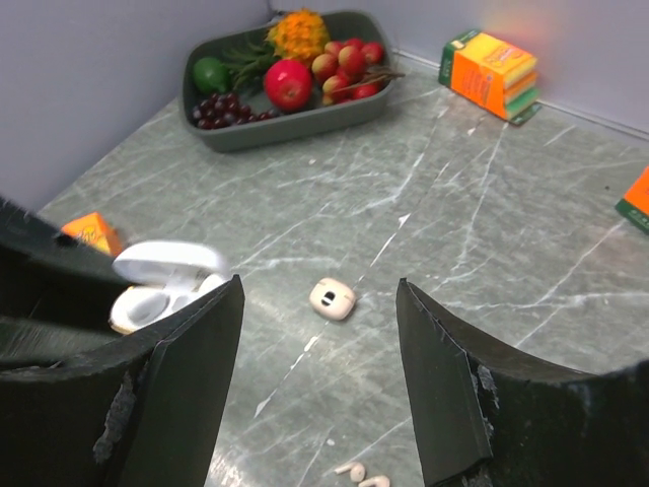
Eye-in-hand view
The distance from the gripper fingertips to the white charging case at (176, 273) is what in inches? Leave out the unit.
3
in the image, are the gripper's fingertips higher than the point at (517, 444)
Yes.
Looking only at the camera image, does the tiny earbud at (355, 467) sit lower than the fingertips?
Yes.
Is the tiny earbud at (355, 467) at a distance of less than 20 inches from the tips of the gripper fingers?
Yes.
